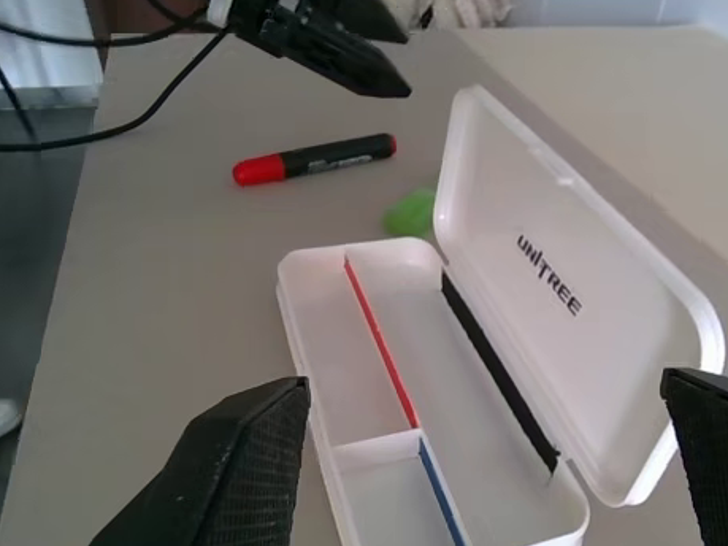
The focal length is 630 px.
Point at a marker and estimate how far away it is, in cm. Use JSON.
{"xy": [276, 167], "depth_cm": 44.6}
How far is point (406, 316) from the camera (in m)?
0.342
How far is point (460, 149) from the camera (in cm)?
33.5
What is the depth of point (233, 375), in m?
0.305
